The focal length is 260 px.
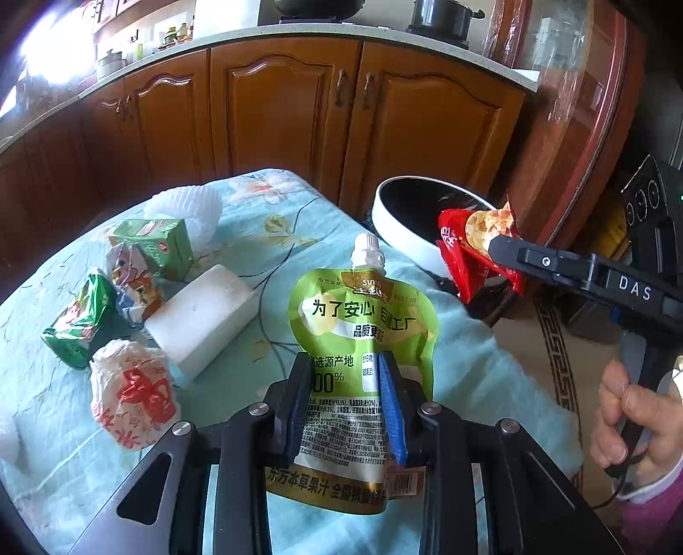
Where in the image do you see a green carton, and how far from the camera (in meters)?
[158,243], 0.188 meters

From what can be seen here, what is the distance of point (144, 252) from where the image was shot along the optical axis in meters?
0.187

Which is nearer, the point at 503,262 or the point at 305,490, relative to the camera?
the point at 305,490

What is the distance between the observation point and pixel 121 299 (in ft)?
0.492

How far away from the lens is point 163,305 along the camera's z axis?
173 mm

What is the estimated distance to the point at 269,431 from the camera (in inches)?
2.91

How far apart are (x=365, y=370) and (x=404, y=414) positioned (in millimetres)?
37

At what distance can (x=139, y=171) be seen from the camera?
2.673 feet

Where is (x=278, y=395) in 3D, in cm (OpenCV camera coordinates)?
(-2.4, 3.8, 9.1)

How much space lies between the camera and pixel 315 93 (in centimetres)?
57.1

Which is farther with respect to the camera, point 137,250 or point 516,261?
point 137,250

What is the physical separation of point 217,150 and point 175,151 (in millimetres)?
208

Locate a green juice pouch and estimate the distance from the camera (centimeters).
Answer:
(363, 333), 12.5 centimeters

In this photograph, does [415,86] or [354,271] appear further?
[415,86]

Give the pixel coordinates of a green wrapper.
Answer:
(79, 325)

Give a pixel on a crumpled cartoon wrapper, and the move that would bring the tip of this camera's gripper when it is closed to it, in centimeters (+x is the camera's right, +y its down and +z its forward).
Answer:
(132, 278), offset (-15.8, -4.5, 2.2)

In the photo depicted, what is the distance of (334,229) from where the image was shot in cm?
28.6

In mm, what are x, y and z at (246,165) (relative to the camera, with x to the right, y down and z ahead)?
(-326, -422, 772)

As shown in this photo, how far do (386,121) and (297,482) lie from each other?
762 mm

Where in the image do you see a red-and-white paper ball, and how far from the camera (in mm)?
[132,389], 104 mm

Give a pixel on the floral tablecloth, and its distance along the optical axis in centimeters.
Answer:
(264, 231), 27.6 centimeters

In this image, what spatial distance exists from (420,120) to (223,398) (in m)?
0.741

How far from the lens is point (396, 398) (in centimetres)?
8.7
